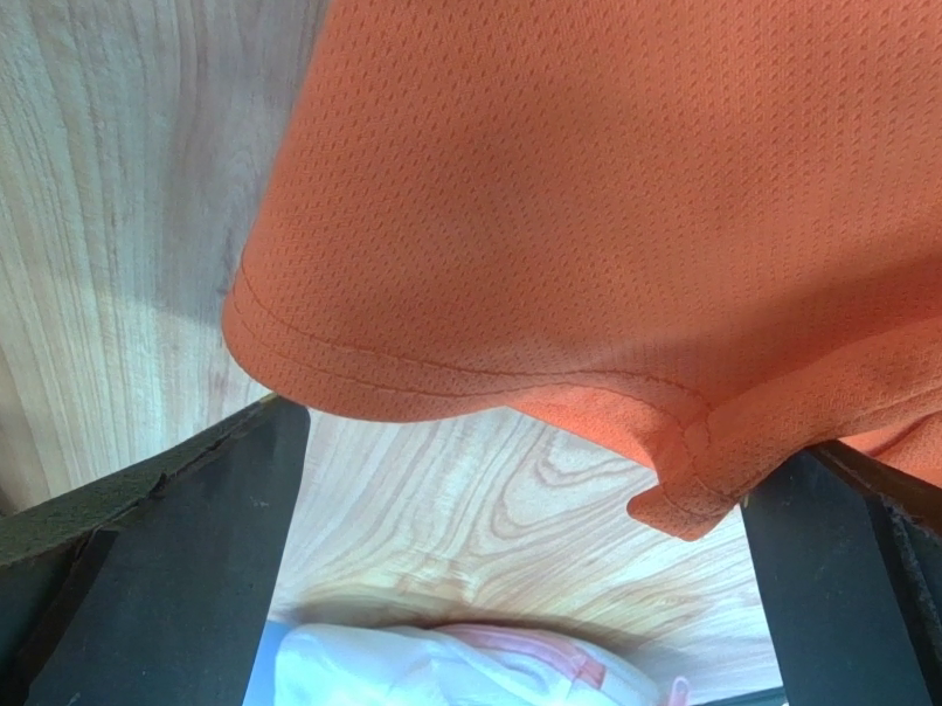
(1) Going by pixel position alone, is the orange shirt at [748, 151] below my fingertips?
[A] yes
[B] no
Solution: B
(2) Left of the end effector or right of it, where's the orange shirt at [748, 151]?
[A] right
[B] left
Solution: A
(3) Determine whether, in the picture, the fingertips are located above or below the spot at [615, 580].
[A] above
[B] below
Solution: A
